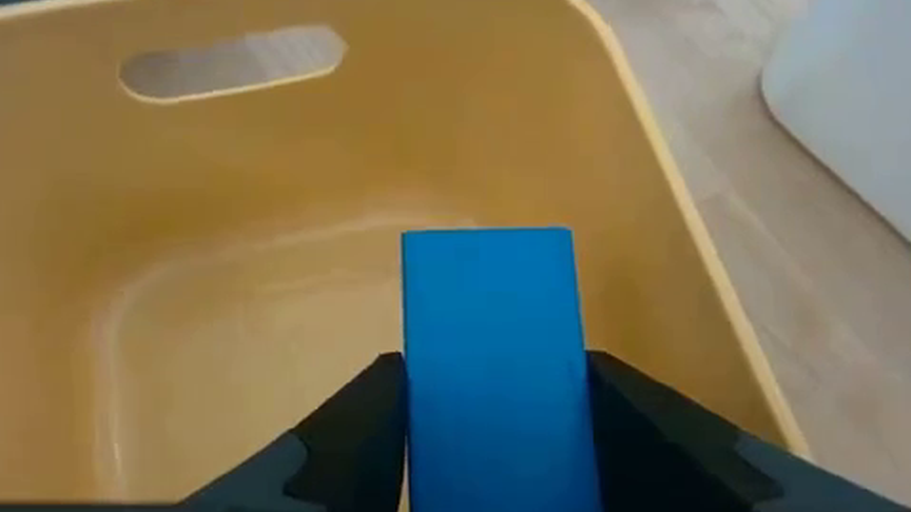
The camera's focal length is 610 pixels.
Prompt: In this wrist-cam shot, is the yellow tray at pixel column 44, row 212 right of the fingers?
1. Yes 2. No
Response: 2

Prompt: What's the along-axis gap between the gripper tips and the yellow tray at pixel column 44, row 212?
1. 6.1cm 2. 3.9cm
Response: 2

